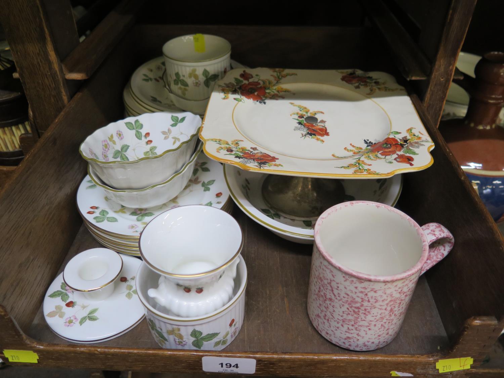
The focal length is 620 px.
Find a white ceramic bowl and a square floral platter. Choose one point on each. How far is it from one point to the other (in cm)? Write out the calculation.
White ceramic bowl: pixel (141, 149), depth ≈ 65.2 cm
Square floral platter: pixel (314, 124), depth ≈ 62.3 cm
Difference in the image plane ≈ 18.1 cm
Depth difference = 65.2 − 62.3 = 2.9 cm
Total distance = √(difference in the image plane² + depth difference²) = √(18.1² + 2.9²) = 18.3 cm
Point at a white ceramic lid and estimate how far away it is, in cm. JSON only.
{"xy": [94, 313], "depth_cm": 53.5}
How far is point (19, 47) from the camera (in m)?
0.582
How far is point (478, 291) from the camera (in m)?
0.490
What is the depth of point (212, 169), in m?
0.655
